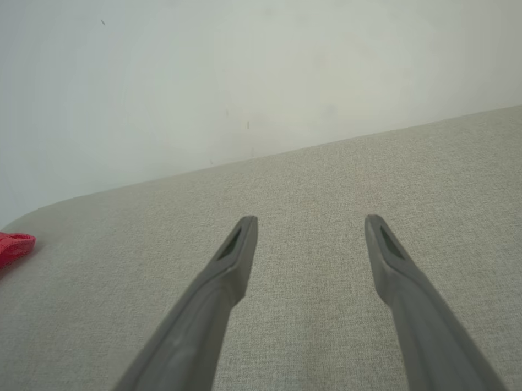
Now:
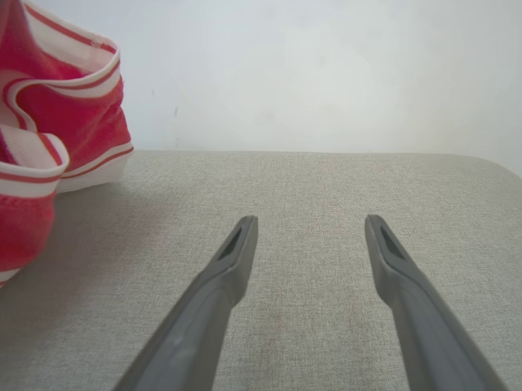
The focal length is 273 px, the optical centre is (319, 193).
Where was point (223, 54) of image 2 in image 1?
[281, 61]
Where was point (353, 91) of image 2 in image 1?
[409, 64]
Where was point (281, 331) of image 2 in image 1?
hidden
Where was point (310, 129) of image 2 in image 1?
[371, 112]
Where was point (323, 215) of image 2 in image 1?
[408, 184]
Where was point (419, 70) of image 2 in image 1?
[476, 24]
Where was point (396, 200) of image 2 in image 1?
[480, 158]
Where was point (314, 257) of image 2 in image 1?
[410, 221]
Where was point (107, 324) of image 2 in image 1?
[252, 293]
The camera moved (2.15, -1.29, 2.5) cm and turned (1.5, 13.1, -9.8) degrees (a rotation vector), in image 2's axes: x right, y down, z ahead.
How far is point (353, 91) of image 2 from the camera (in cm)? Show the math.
Match in image 1: (409, 64)
Lens distortion: small
With the camera's turn undone = (409, 64) rotated by (-1.5, -13.1, 9.8) degrees = (362, 90)
Parallax in x = 362 - 353 = 9 px, too small to triangulate
Depth by eye: about 50.3 cm
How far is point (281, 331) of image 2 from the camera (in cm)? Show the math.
Match in image 1: hidden, so can't triangulate
Depth by eye: about 17.0 cm
